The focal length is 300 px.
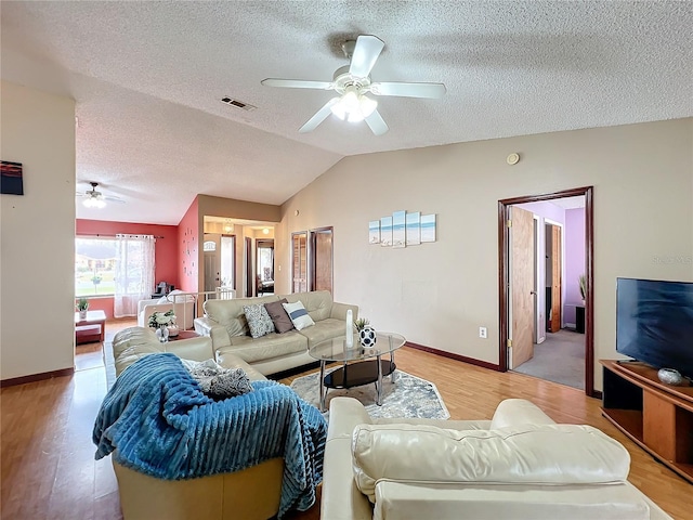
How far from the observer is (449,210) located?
3975 millimetres

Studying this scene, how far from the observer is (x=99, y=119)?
11.5 ft

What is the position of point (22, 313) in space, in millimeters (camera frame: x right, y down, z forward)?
(-3202, 529, 2992)

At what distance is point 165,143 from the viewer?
4141 millimetres

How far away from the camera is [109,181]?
5.11 metres

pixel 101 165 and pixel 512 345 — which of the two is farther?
pixel 101 165

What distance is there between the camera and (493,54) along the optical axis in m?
1.93

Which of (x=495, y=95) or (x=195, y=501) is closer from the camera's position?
(x=195, y=501)

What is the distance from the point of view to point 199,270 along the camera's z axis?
246 inches

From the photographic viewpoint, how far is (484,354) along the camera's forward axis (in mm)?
3635

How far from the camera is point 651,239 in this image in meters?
2.59

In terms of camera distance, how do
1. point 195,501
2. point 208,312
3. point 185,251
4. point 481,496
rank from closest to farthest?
point 481,496 < point 195,501 < point 208,312 < point 185,251

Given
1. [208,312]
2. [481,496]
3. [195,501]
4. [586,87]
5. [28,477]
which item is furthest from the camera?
[208,312]

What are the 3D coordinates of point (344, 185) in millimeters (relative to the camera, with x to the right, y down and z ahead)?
(-30, -1355, 5535)

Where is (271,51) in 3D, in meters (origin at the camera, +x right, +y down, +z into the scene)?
(-0.53, -1.47, 2.13)

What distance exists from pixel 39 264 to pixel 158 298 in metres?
3.88

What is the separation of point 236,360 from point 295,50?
2.40 metres

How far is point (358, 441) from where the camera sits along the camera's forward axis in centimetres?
84

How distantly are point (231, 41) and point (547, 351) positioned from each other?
5.11 meters

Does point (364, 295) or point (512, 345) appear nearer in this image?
point (512, 345)

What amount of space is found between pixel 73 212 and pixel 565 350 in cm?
642

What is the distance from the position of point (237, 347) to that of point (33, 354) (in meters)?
2.10

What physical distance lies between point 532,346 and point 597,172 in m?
2.34
